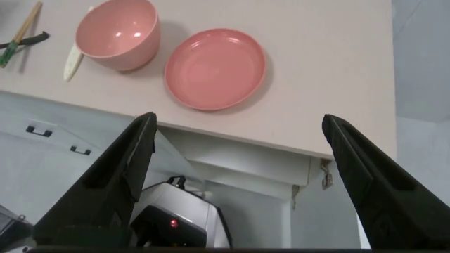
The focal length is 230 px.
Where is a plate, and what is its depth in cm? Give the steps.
Pixel: (214, 68)
Opposite edges: (164, 69), (265, 69)
Apparent size = 265 - 164 = 101 px
Real size ~ 18.0 cm
Depth = focal length * real size / apparent size = 230 * 18.0 / 101 = 41.0 cm
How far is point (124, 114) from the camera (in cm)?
41.3
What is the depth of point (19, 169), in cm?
131.0
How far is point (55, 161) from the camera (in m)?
1.290
